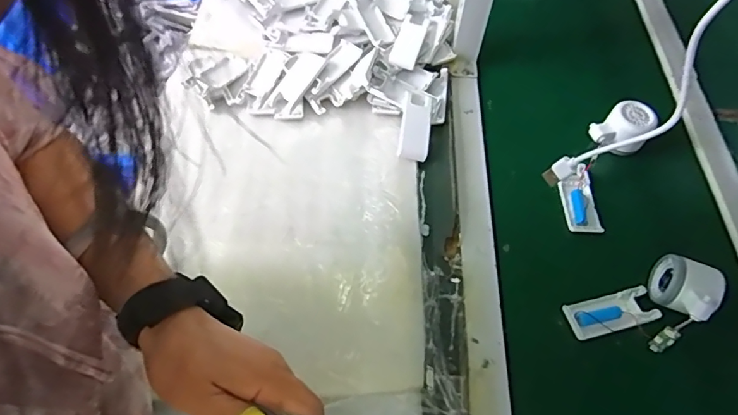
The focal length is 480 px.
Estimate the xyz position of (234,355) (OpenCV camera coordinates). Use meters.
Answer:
(-0.083, 0.091, 0.293)

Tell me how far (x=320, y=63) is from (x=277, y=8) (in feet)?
0.479

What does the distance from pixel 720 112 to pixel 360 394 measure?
691mm

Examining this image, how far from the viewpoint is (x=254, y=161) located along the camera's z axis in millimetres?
629

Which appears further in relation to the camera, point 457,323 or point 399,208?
point 399,208

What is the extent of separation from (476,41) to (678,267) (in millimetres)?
405

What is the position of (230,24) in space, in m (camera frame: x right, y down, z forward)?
(-0.220, -0.291, 0.762)

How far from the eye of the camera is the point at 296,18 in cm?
73.3

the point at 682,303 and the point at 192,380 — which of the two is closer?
the point at 192,380

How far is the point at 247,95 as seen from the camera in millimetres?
675

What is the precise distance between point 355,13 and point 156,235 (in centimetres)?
50.1

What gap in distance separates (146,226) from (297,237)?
231 millimetres

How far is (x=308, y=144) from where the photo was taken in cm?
64.7

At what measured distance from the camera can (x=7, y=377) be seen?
0.783ft

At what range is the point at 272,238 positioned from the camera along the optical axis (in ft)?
1.856

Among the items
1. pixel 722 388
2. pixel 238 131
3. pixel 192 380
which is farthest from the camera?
pixel 238 131

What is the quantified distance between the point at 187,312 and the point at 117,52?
0.747m

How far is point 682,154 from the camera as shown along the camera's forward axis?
0.683 m

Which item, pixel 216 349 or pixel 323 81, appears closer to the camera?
pixel 216 349

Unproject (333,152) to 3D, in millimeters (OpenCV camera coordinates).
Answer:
(-48, -73, 643)

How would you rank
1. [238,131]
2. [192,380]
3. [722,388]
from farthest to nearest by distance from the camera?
[238,131] → [722,388] → [192,380]

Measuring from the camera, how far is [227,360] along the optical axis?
11.33 inches

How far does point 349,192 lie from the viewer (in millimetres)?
610
